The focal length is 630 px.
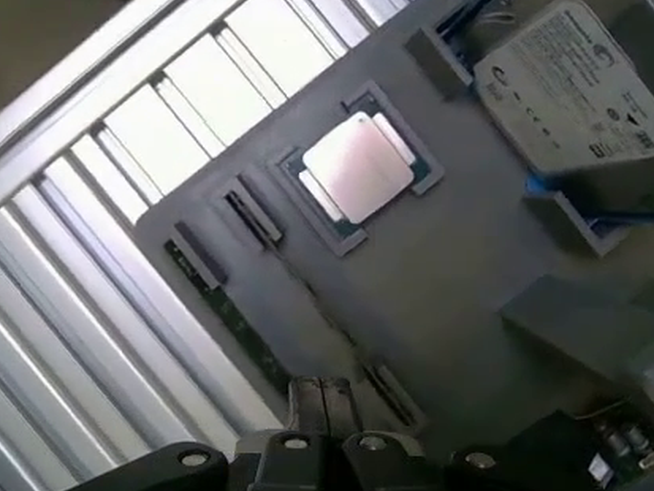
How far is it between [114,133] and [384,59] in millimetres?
140

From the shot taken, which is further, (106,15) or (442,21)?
(106,15)

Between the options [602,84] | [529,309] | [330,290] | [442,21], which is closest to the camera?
[602,84]

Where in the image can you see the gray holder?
(466,277)

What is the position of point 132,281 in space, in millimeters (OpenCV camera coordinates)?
(-99, 18, 313)

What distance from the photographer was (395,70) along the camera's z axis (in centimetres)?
30.3

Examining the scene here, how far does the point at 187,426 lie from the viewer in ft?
1.046

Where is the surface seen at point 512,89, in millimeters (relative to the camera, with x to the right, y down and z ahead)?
(76, -64, 259)

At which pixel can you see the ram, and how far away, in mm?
(241, 328), 302 mm

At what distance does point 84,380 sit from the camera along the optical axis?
315mm

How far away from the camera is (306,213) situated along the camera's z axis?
0.966ft

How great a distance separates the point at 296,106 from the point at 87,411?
0.617 ft

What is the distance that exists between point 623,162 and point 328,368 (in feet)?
0.527

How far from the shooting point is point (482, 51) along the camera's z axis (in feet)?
0.849

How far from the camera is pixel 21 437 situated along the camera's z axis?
314 millimetres

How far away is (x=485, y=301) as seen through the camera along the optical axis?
313mm

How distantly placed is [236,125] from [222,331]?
10.3 centimetres

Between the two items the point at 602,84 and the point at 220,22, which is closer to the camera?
the point at 602,84

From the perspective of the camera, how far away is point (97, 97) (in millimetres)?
303
